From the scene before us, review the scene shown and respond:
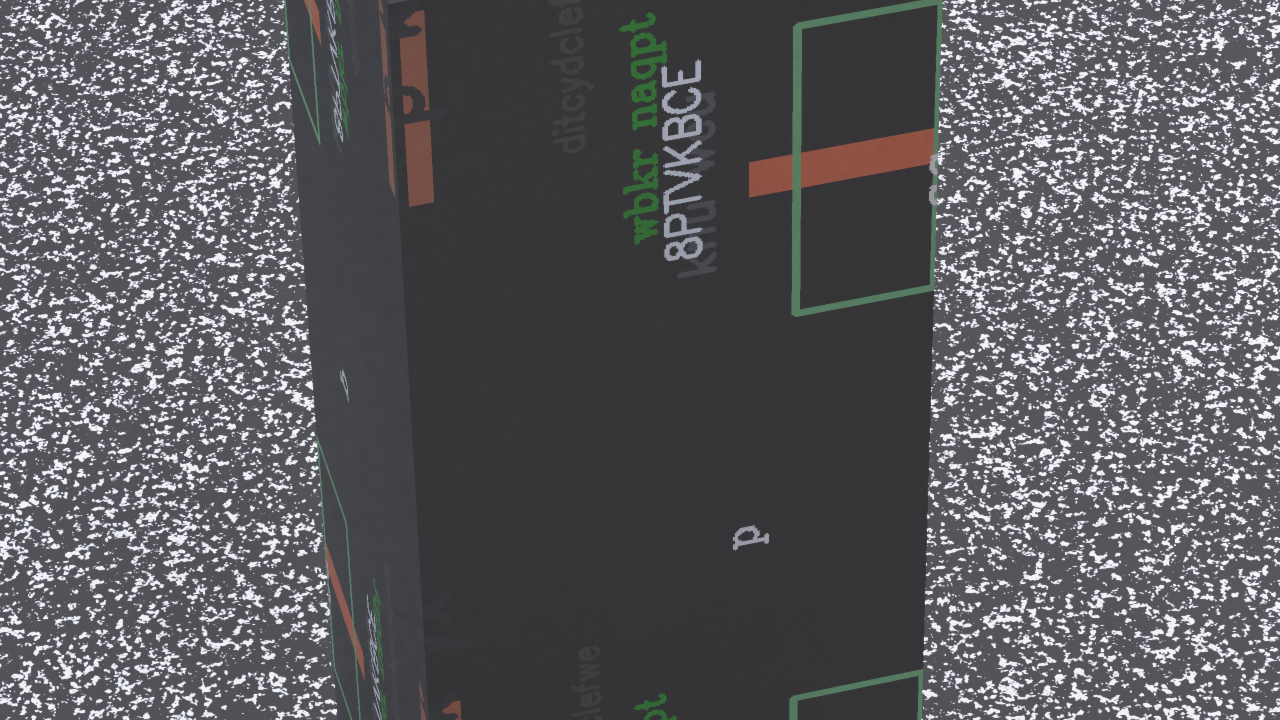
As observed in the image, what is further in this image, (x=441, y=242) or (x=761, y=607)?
(x=761, y=607)

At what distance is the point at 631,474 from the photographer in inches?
27.96

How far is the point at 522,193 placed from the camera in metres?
0.67

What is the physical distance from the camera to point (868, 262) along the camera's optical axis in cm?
69.7

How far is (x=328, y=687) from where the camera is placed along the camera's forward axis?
33.51 inches

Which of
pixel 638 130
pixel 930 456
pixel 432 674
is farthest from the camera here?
pixel 930 456

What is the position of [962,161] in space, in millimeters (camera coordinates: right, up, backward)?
(58, 36, -950)

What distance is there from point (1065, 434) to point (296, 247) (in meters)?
0.14

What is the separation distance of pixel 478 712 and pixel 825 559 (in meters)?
0.05

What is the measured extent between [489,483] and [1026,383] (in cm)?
21.8

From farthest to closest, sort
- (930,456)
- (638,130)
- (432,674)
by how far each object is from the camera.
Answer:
(930,456) → (432,674) → (638,130)

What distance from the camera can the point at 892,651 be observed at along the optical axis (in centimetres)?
74.6

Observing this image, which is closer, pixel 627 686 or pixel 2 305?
pixel 627 686

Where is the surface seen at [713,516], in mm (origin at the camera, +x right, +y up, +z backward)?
(10, -21, -719)

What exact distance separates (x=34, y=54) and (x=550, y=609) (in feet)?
0.95

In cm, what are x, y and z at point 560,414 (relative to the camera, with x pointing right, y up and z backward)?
(-1.1, -0.7, -70.0)

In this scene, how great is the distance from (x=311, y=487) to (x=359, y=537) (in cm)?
12.4

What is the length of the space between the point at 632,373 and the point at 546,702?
5.9cm

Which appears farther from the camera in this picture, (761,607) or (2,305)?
(2,305)

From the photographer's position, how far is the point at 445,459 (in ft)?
2.29

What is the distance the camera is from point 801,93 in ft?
2.21

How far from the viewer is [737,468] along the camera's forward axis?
2.345 feet

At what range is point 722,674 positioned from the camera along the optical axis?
740 millimetres
